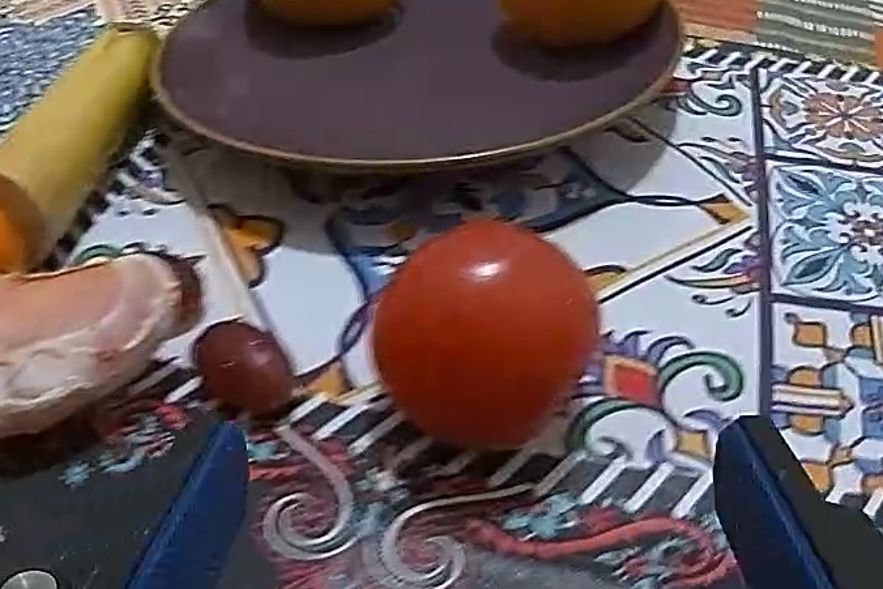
If the red tomato at <487, 331> slid into the dark date, which way would the dark date get knocked from the camera's view, right or left?
=> Left.
Suppose the photo fades out column by column, beginning on the left. Is the dark date gone before the middle of the picture?
=> Yes.
